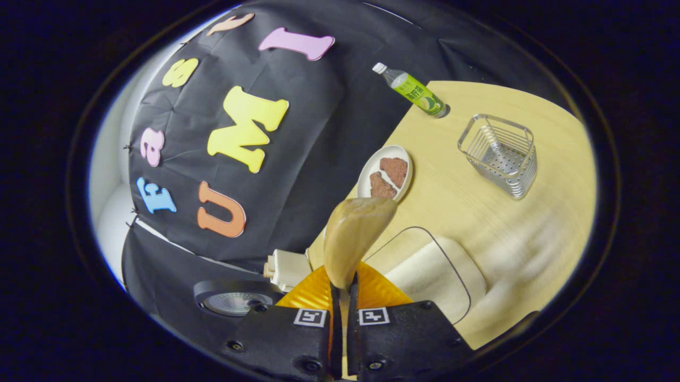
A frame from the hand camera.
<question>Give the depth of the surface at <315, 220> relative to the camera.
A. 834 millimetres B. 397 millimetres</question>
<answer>A</answer>
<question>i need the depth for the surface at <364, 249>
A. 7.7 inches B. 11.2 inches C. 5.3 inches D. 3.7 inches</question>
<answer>D</answer>
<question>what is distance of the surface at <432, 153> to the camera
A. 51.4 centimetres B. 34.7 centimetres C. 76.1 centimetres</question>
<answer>B</answer>
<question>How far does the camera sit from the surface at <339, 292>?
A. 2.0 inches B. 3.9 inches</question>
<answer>B</answer>
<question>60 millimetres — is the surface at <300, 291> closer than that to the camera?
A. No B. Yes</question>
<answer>A</answer>
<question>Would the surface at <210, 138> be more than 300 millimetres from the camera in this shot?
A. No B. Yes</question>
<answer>B</answer>
